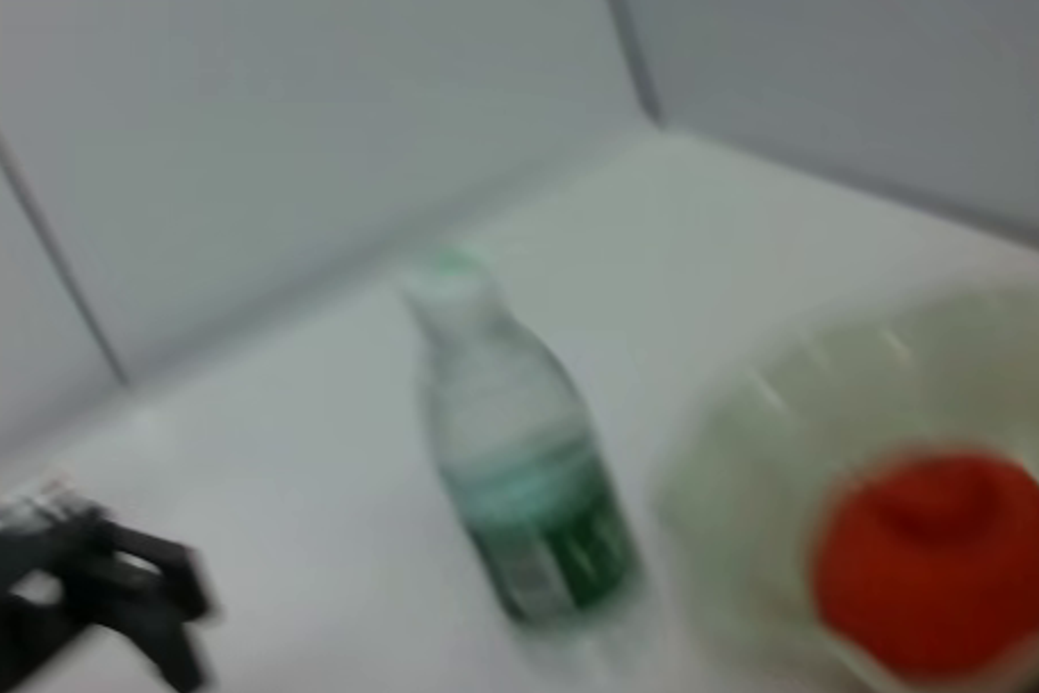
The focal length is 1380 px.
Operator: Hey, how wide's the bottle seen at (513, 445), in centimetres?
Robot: 6
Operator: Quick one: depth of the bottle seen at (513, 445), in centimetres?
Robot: 49
